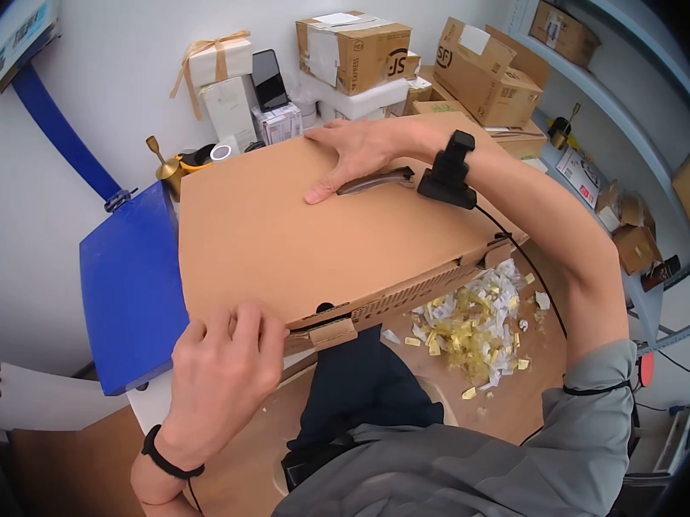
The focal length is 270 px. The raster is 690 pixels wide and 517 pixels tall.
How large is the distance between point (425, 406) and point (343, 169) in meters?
0.572

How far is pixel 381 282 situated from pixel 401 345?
3.247 ft

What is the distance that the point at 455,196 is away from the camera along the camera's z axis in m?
0.275

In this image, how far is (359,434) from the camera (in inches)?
18.12

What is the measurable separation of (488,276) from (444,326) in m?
0.350

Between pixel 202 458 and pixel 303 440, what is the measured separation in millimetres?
421

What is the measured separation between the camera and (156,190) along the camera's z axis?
478mm

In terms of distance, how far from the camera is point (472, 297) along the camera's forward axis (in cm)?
112.1

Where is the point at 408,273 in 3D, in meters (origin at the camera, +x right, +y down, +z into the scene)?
(0.068, 0.015, 0.275)

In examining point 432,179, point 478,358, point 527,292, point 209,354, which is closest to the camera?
point 209,354

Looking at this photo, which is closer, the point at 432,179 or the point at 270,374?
the point at 270,374

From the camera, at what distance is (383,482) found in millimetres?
249

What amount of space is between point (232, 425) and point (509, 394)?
138.6cm

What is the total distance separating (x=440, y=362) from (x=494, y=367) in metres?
0.274

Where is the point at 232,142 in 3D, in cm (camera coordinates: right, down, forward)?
(-26.9, -28.3, 55.7)

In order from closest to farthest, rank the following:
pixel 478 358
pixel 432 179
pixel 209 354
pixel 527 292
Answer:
pixel 209 354, pixel 432 179, pixel 478 358, pixel 527 292

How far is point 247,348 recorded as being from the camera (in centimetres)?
17.0

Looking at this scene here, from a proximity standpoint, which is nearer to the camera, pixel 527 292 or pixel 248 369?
pixel 248 369

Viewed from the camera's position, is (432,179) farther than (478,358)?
No

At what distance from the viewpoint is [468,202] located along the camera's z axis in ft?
0.908

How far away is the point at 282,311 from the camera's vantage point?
0.250 m

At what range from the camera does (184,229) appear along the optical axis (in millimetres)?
288

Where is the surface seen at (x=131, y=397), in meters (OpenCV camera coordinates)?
(-0.459, 0.308, 0.376)
